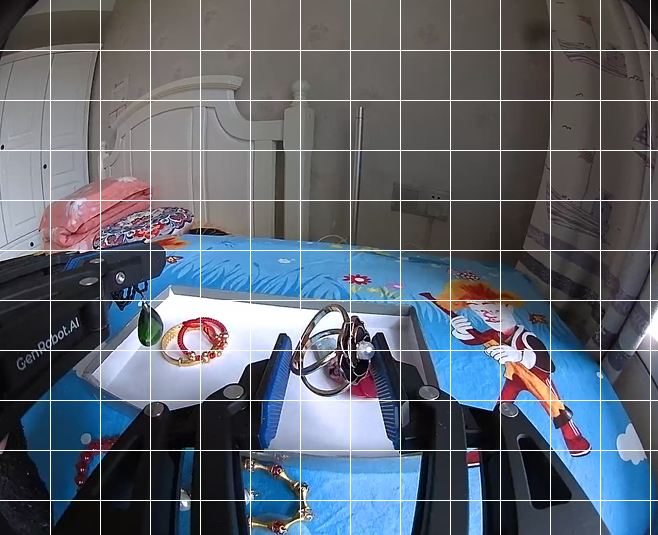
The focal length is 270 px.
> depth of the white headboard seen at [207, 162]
Estimated at 36.3 inches.
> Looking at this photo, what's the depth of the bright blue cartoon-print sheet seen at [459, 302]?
About 13.8 inches from the camera.
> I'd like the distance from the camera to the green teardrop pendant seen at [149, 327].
It's roughly 5.1 inches from the lens.
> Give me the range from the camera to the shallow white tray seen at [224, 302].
It's roughly 11.6 inches from the lens.
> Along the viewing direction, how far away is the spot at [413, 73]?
Approximately 24.4 inches.
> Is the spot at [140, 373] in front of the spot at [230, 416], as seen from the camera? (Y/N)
N
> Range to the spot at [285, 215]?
Close to 34.1 inches.
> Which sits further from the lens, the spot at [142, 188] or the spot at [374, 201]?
My answer is the spot at [142, 188].
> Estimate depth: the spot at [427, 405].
Looks like 2.6 inches.
